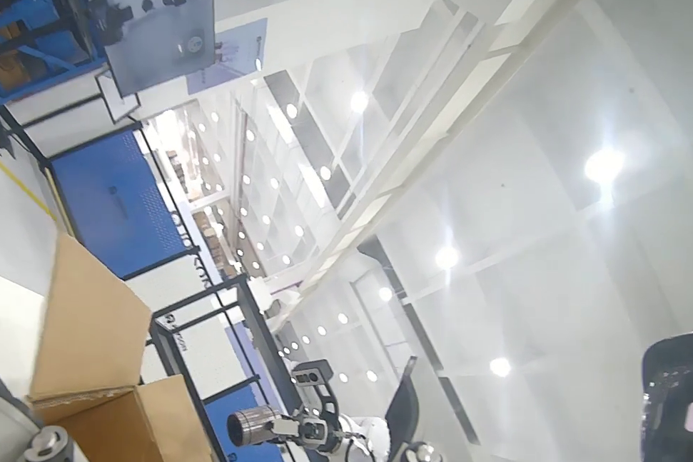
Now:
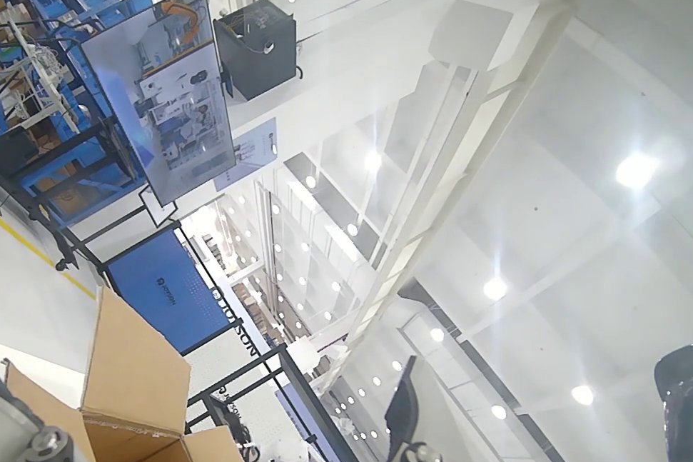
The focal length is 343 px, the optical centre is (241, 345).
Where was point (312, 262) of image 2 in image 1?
[280, 201]
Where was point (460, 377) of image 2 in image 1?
[397, 336]
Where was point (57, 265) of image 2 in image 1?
out of view
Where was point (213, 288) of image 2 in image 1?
[173, 212]
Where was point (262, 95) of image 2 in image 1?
out of view
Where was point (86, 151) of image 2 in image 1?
[35, 11]
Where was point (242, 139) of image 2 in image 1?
[225, 36]
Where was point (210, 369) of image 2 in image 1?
[159, 295]
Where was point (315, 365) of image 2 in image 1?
[267, 308]
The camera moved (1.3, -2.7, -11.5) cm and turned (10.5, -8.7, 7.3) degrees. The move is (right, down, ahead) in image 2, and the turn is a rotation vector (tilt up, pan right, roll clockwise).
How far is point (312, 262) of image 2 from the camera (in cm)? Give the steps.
Match in image 1: (280, 201)
Lens distortion: small
With the camera's turn undone = (280, 201) rotated by (-10.5, 8.7, -7.3) degrees = (316, 261)
Disparity in x = 316 − 312 = 4 px, too small to triangulate
Depth ≈ 661.1 cm
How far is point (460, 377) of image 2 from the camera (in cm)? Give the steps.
Match in image 1: (397, 336)
Lens distortion: small
With the camera's turn undone = (397, 336) rotated by (-10.5, 8.7, -7.3) degrees = (468, 376)
Disparity in x = 468 − 460 = 8 px, too small to triangulate
Depth ≈ 588.3 cm
